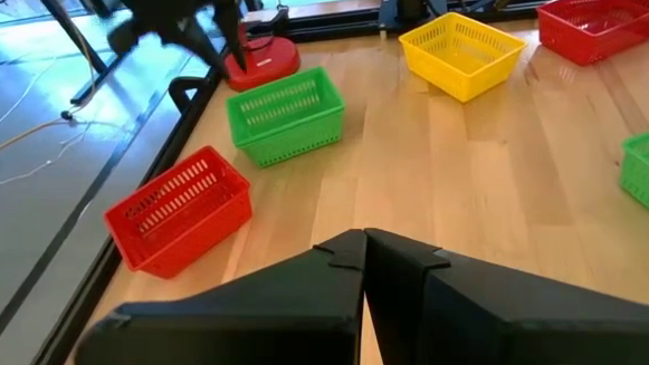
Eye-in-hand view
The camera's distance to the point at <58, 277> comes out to 5.4 feet.
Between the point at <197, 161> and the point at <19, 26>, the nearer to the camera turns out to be the point at <197, 161>.
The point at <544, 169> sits 1.4 feet from the camera.
